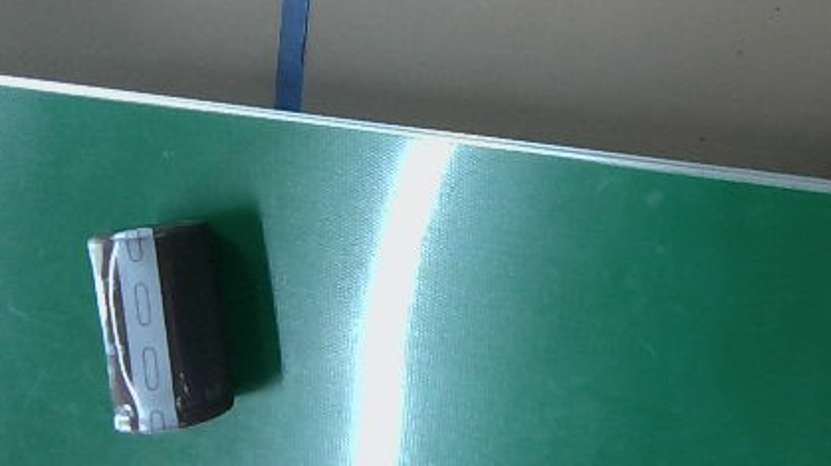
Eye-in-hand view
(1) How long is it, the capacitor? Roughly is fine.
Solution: 5 cm.
